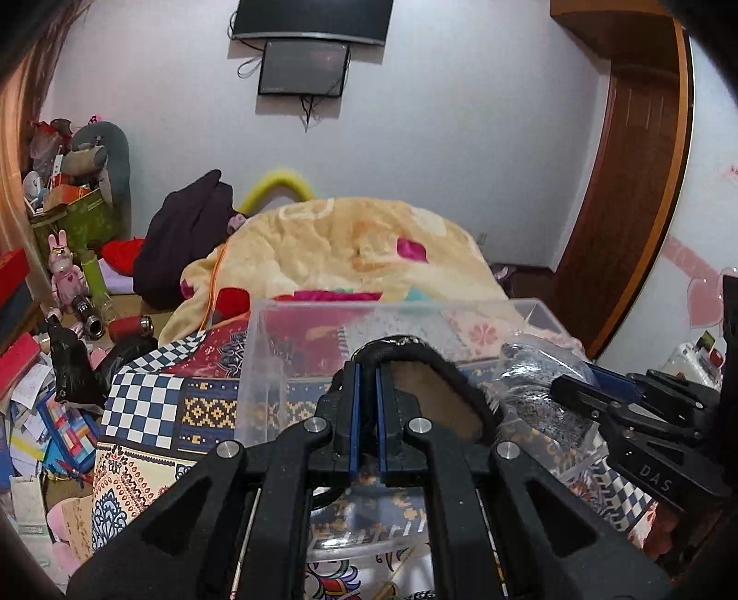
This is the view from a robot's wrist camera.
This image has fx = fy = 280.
the dark garment at column 185, row 240–the beige blanket at column 360, row 245 distance (mm): 444
3D distance between the surface at column 420, row 513 and the surface at column 274, row 456 (mm): 146
Euclidean distance the surface at column 607, row 249 to the surface at column 339, row 85 (mm): 2012
